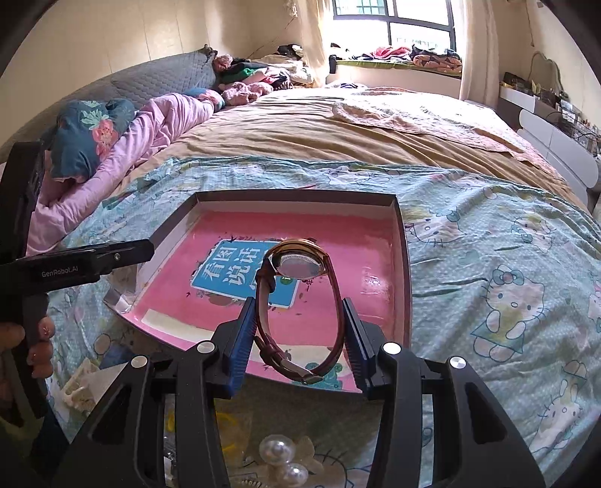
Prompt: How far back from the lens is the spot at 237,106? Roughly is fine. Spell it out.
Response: One hundred twenty centimetres.

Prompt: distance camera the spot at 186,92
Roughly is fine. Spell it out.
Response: Ninety-six centimetres.

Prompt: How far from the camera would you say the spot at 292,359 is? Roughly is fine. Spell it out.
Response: Seventeen centimetres.

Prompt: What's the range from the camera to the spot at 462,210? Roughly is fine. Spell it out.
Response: Twenty-six centimetres.

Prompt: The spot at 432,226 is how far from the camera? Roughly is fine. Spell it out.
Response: Twenty-five centimetres.

